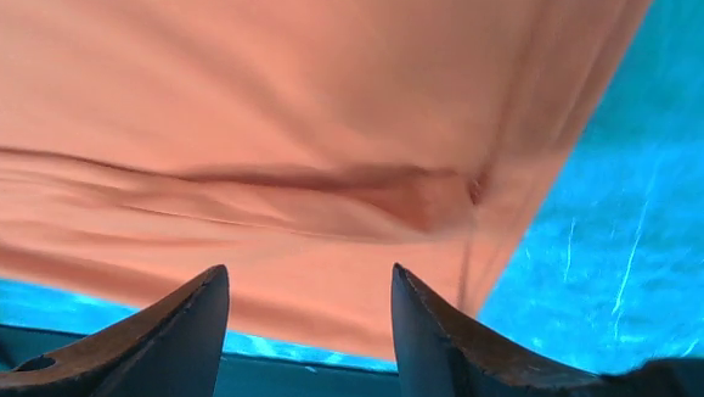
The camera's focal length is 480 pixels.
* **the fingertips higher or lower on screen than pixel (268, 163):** lower
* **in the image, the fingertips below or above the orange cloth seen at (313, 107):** below
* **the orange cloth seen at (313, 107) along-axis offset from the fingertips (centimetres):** 5.7
